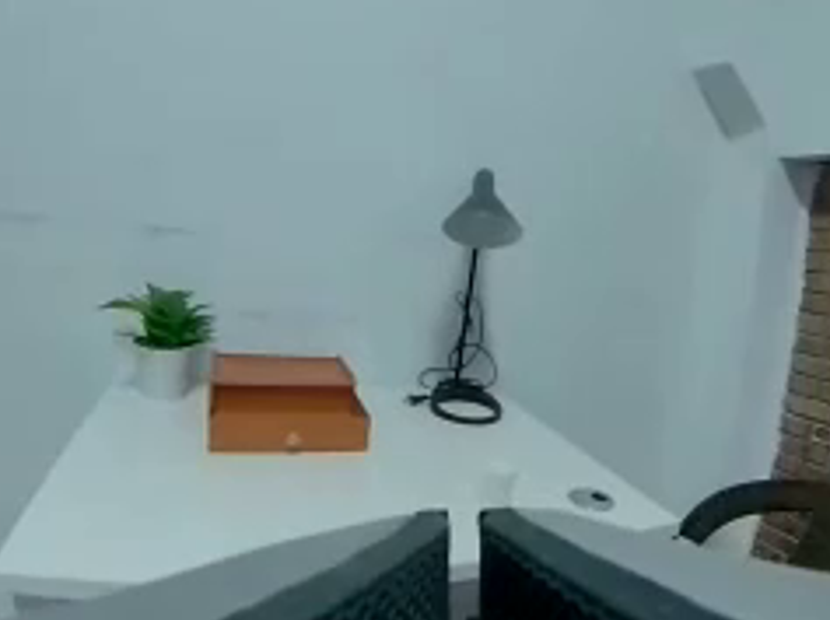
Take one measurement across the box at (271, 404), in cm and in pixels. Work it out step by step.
Physical span ≈ 25.7 cm
Opposite edges: (211, 404), (362, 404)
Span in the image = 362 - 211 = 151 px
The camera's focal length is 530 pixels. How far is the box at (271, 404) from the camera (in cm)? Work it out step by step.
Distance = focal length × physical span / span in the image = 530 × 25.7 / 151 = 90.2 cm
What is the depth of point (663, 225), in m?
1.400
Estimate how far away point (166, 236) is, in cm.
94.0
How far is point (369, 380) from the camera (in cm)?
111.7
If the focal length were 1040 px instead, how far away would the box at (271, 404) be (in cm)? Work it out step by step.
Distance = focal length × physical span / span in the image = 1040 × 25.7 / 151 = 177.0 cm
